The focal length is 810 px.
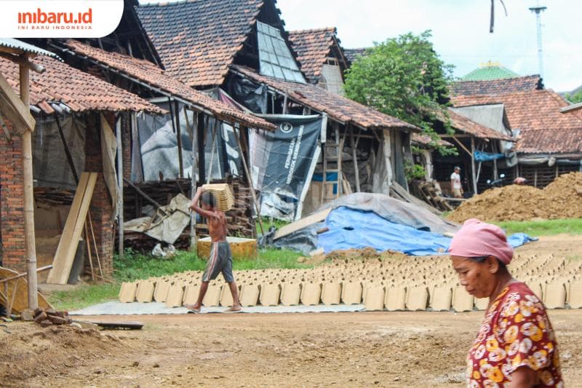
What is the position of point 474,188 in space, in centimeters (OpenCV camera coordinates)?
(791, -25, 3469)

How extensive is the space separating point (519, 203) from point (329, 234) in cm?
960

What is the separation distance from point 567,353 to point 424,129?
22.8 m

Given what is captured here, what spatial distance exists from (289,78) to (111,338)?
1899 centimetres

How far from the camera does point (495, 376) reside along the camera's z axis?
10.7 ft

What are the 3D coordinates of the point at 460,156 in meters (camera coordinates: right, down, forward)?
(7.55, -1.68, 35.84)

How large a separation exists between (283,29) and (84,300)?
52.7 feet

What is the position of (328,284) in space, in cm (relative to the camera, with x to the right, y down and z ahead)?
(53, 129, 1145)

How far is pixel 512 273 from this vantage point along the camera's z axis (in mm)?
13078

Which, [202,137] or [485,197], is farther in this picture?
[485,197]

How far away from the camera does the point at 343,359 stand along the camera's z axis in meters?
7.74

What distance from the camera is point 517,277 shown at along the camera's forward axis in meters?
12.2

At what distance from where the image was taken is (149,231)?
55.3 ft

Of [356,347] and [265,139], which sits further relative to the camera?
[265,139]

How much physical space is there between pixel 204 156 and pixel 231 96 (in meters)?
4.44

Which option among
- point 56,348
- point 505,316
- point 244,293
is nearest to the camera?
point 505,316

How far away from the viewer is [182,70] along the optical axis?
78.4 ft

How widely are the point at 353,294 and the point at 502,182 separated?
92.1 feet

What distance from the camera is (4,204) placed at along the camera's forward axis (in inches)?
495

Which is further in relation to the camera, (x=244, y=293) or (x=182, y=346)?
(x=244, y=293)

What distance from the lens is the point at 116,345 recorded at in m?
8.20

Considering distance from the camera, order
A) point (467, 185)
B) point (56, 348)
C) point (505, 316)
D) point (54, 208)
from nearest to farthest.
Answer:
point (505, 316) → point (56, 348) → point (54, 208) → point (467, 185)

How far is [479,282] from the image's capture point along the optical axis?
11.4ft
